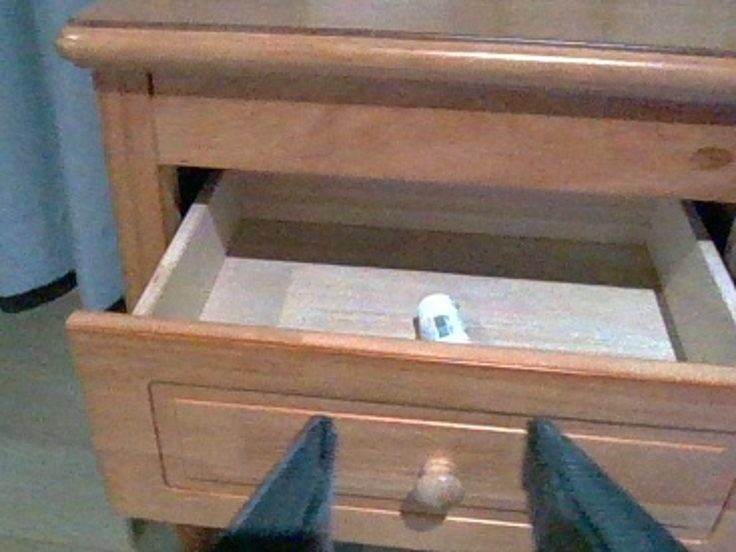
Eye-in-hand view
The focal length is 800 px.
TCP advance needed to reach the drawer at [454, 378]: 22.4 centimetres
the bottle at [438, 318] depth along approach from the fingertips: 36.3 centimetres
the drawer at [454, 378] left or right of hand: right
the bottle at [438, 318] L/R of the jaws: right
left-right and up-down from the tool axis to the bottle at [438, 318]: right: 4.8 centimetres, down: 21.3 centimetres
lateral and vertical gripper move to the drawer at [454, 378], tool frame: right: 3.9 centimetres, down: 15.7 centimetres
